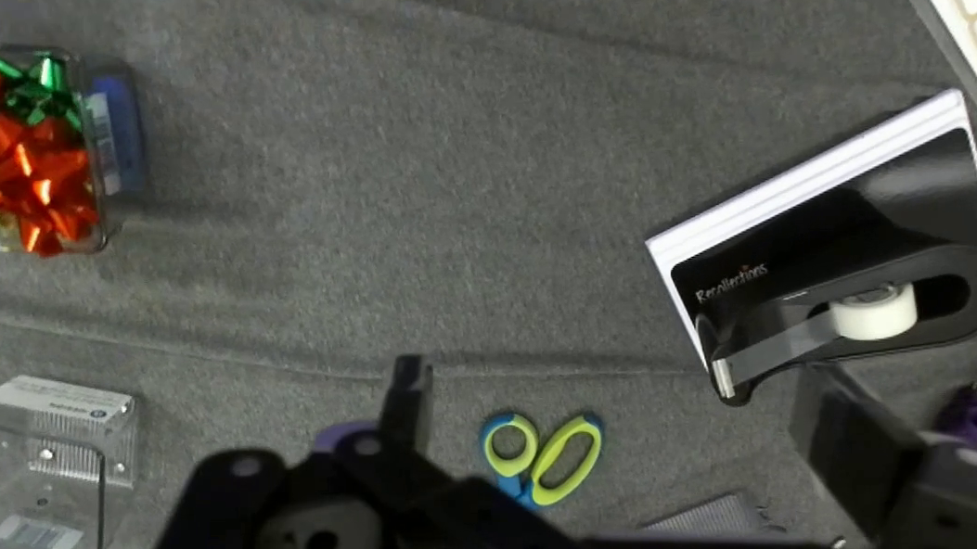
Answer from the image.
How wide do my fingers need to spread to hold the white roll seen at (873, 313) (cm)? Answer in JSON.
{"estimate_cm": 2.8}

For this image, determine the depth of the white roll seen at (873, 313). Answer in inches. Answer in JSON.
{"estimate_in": 15.0}

